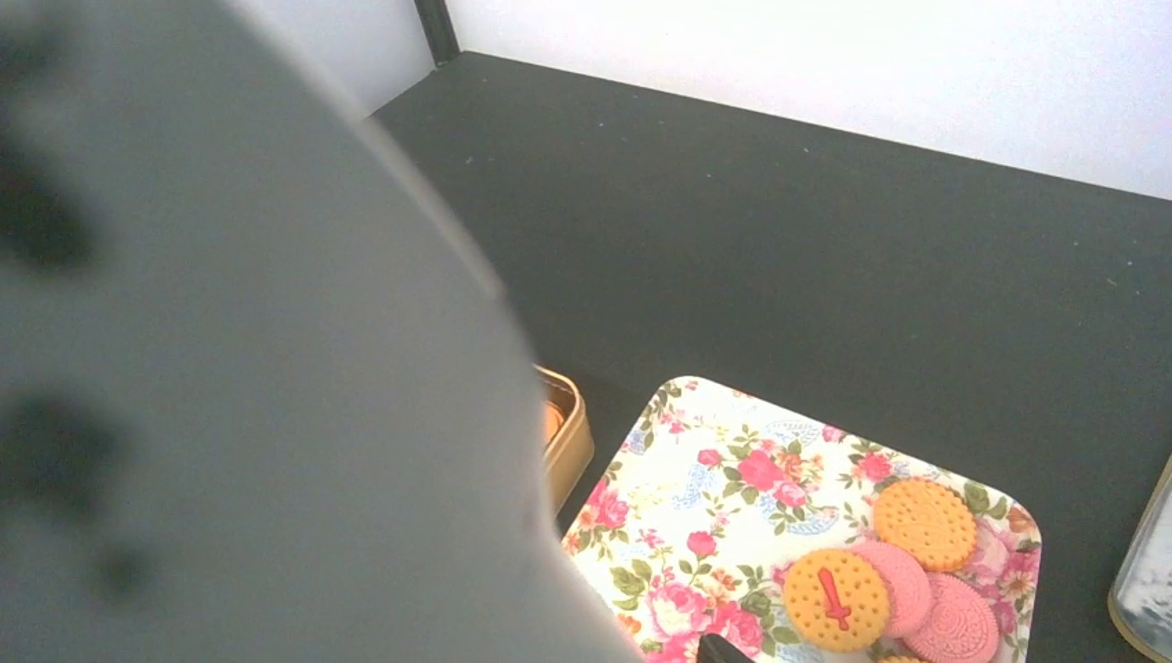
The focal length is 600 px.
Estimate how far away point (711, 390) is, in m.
0.38
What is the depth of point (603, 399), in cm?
40.2
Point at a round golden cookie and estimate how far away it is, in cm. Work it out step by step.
Position in the image: (836, 600)
Edges: (784, 600), (889, 600)
Size in the image = 889 − 784 = 105 px
True size ≈ 4.8 cm
Depth = focal length × true size / size in the image = 600 × 4.8 / 105 = 27.4 cm
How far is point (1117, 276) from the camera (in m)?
0.40
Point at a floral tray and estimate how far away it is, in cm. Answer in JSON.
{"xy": [738, 486], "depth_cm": 34.6}
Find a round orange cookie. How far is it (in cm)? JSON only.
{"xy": [925, 524], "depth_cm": 30.6}
